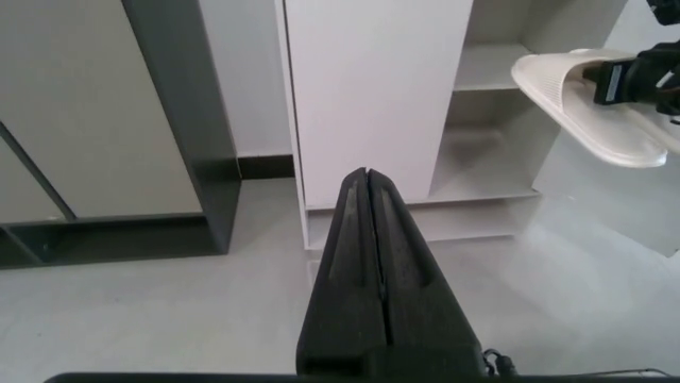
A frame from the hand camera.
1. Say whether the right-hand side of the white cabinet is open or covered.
The right-hand side of the white cabinet is open, showing its shelves.
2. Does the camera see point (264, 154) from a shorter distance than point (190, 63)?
No
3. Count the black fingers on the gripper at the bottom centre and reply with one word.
Two
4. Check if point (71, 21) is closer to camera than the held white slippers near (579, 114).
No
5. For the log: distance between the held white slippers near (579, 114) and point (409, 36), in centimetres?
Approximately 21.0 cm
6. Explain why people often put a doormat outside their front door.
A doormat lets people wipe dirt and water off their shoes before coming inside.
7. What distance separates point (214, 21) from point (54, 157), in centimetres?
Approximately 34.6 cm
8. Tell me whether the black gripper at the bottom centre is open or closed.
The gripper is closed, with its fingers pressed together.
